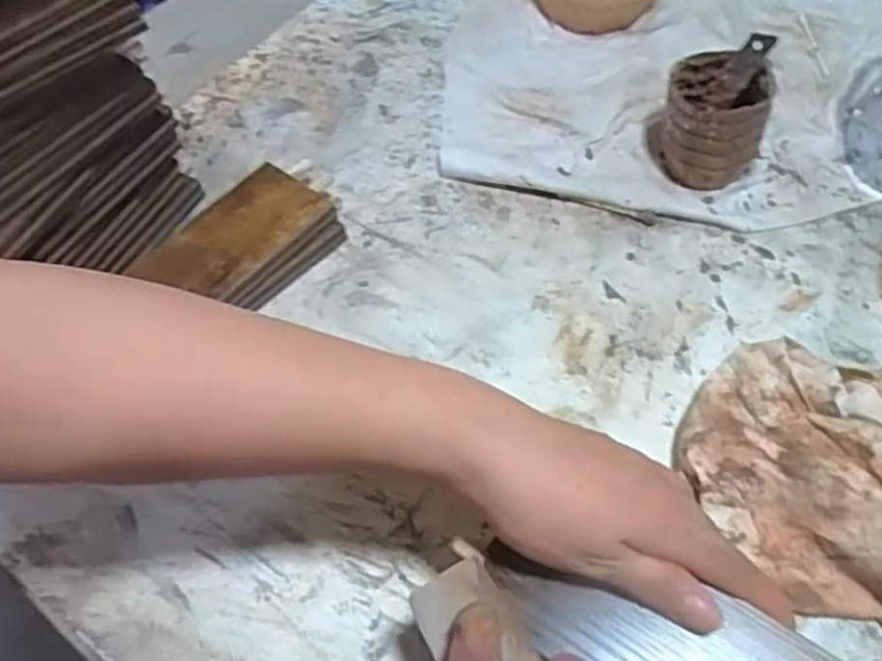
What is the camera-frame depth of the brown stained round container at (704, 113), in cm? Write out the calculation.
Opposite edges: (755, 33), (707, 192)
True size across the view ~ 11.3 cm
Size in the image = sqrt((755 - 707)**2 + (192 - 33)**2) = 166 px
Focal length ~ 760 px
Depth = focal length * true size / size in the image = 760 * 11.3 / 166 = 51.7 cm
